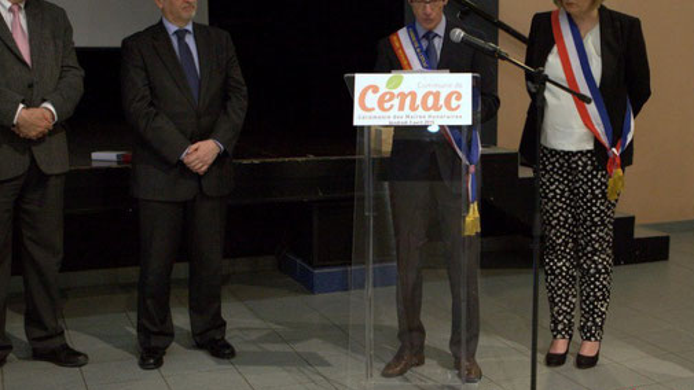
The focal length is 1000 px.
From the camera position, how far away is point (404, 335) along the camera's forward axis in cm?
343

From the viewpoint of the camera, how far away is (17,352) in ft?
13.9

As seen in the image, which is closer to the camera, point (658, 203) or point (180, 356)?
point (180, 356)

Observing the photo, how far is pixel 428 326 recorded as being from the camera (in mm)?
3410

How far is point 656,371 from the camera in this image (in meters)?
3.89

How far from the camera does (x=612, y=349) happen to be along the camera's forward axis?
4184mm

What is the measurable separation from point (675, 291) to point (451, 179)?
2376mm

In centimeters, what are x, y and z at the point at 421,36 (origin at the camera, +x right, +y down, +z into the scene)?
(27, -57, 359)

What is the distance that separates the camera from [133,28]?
6.65 metres

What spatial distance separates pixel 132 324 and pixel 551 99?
2216 mm

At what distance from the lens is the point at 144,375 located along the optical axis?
12.9ft

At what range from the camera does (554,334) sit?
13.1ft

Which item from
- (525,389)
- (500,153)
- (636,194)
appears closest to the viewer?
(525,389)

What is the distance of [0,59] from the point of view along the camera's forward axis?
12.6 feet

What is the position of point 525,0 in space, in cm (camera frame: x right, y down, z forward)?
(111, -120, 610)

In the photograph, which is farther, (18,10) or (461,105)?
(18,10)

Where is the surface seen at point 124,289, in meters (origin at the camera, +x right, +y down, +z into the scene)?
(-1.20, 0.51, 5.43)

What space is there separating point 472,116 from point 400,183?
13.5 inches

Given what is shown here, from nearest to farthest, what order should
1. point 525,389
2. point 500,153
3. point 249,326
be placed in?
point 525,389 < point 249,326 < point 500,153

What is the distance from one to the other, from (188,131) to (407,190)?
1089 millimetres

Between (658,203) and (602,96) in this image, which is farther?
(658,203)

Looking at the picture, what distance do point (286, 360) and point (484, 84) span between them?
1454mm

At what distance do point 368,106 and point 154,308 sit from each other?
146 cm
